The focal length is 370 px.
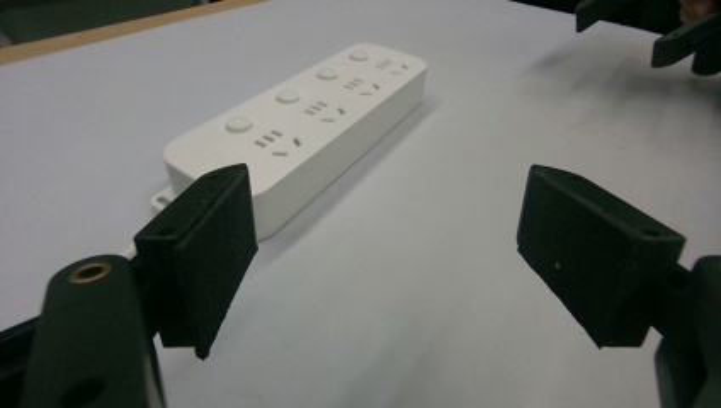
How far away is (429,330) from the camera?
0.158 metres

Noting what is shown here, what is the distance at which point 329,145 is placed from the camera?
0.675 feet

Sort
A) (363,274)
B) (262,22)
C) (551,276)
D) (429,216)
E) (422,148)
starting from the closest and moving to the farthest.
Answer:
(551,276) < (363,274) < (429,216) < (422,148) < (262,22)

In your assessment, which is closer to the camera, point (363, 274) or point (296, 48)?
point (363, 274)

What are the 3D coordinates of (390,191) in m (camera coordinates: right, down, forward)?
(0.018, -0.008, 0.223)

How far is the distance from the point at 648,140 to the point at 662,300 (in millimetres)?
276

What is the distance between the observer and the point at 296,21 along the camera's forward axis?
442 mm

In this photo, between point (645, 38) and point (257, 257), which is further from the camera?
point (645, 38)

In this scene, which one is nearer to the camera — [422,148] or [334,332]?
[334,332]

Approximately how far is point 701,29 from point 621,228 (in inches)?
11.76

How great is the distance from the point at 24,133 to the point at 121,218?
0.124 m

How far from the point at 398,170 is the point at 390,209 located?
3.7 cm

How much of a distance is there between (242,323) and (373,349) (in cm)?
5.6

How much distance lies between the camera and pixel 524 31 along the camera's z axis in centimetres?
45.4

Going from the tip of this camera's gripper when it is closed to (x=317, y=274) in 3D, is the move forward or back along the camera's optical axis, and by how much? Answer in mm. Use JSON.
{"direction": "forward", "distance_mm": 68}

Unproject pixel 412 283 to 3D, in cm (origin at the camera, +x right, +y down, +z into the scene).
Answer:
(2.4, 3.7, 17.6)

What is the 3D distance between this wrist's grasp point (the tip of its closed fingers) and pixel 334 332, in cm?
7.7

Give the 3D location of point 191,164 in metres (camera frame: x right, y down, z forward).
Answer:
(-0.085, -0.020, 0.185)

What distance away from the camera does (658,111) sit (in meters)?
0.316

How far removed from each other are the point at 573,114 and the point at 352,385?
0.928 feet

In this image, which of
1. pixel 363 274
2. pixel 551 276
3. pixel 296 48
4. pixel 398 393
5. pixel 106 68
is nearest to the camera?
pixel 551 276

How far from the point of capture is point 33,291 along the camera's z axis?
162mm

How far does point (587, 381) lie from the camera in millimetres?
145

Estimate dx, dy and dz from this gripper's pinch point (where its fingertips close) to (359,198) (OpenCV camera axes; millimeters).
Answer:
(-5, 1, 109)

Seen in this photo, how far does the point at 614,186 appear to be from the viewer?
23.8cm

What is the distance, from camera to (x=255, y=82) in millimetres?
316

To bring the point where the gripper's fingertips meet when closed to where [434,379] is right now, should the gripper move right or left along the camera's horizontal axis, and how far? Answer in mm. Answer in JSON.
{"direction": "right", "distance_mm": 24}
